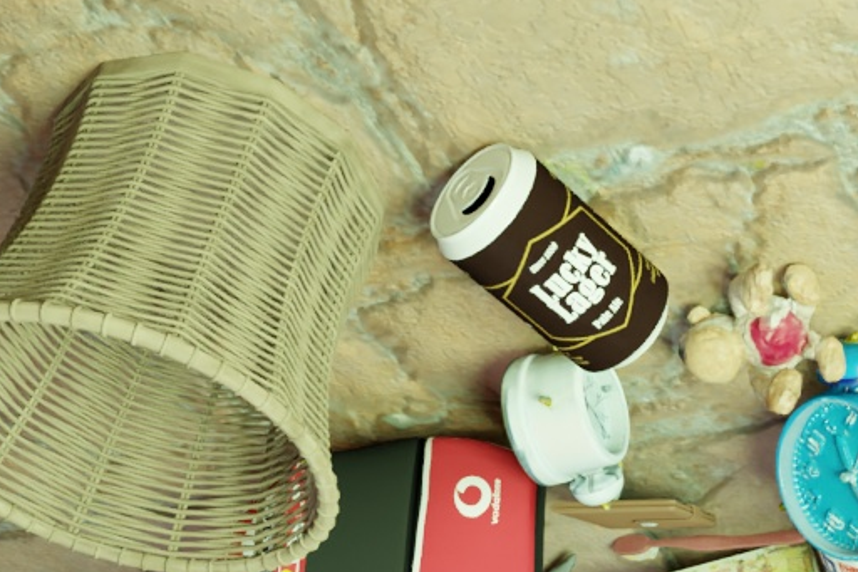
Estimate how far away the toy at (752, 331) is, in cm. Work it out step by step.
Opposite edges: (680, 346), (843, 345)
Physical size ~ 9.3 cm
Size in the image = sqrt((843 - 680)**2 + (346 - 345)**2) = 163 px
Focal length ~ 1540 px
Distance = focal length * physical size / size in the image = 1540 * 9.3 / 163 = 87.9 cm
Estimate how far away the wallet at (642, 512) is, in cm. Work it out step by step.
Opposite edges: (557, 514), (711, 514)
Physical size ~ 10.5 cm
Size in the image = 711 - 557 = 154 px
Distance = focal length * physical size / size in the image = 1540 * 10.5 / 154 = 105.0 cm
